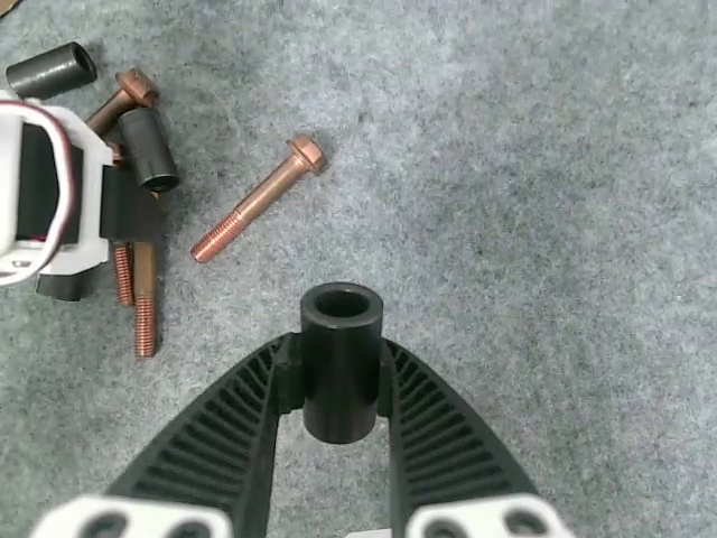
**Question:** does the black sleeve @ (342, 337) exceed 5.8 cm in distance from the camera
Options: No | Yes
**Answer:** Yes

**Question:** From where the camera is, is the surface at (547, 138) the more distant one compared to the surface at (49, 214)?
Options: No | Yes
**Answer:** Yes

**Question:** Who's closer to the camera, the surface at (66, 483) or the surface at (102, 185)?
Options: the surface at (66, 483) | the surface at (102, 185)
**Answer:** the surface at (102, 185)

